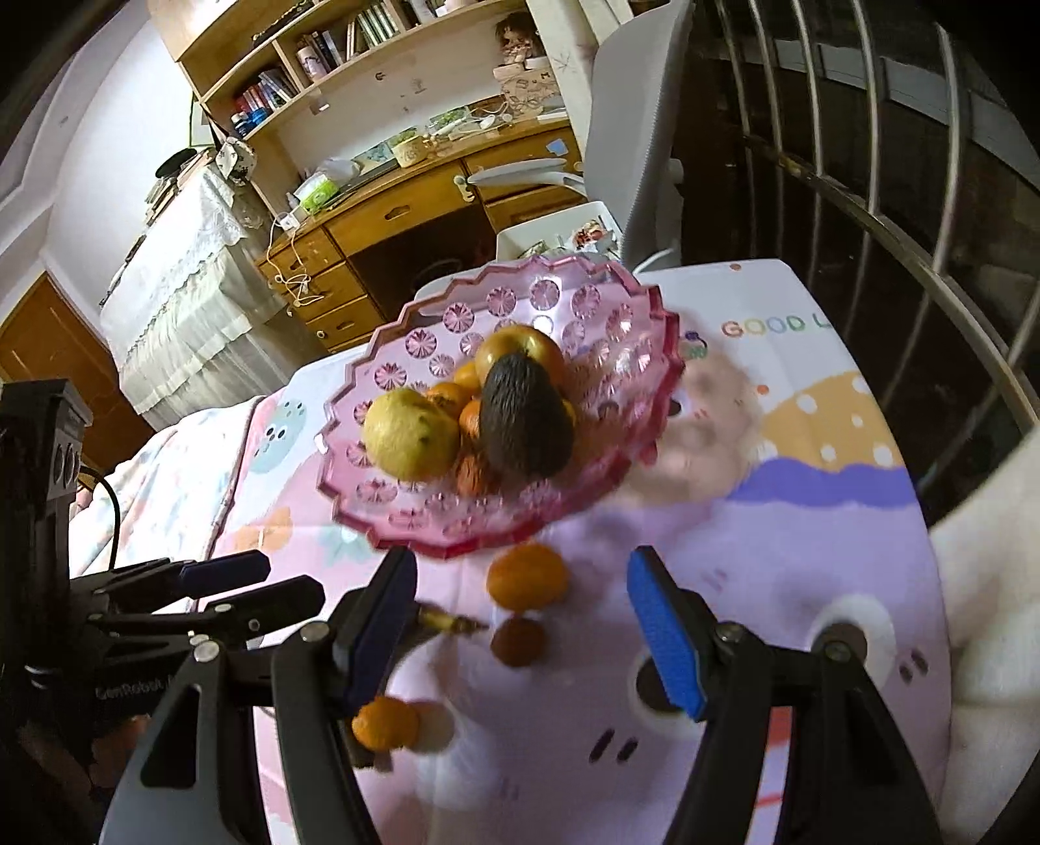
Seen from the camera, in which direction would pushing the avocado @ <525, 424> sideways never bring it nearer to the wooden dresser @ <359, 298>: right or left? Right
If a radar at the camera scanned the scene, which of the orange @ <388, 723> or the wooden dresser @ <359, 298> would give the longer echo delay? The wooden dresser
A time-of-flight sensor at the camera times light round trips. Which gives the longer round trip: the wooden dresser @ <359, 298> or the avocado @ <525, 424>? The wooden dresser
